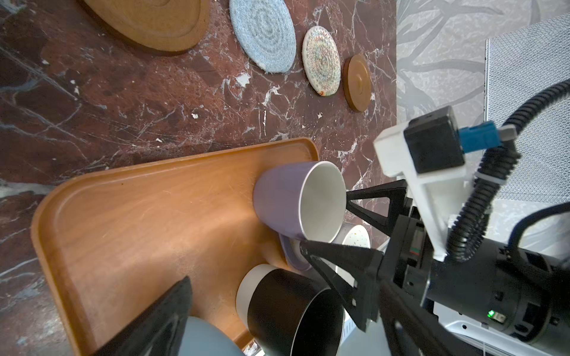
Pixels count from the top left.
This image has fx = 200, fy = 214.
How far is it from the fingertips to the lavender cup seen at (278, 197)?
About 12.8 cm.
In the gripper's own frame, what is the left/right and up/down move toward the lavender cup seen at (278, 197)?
0.4 cm left, 2.9 cm down.
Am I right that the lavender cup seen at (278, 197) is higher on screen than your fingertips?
Yes.
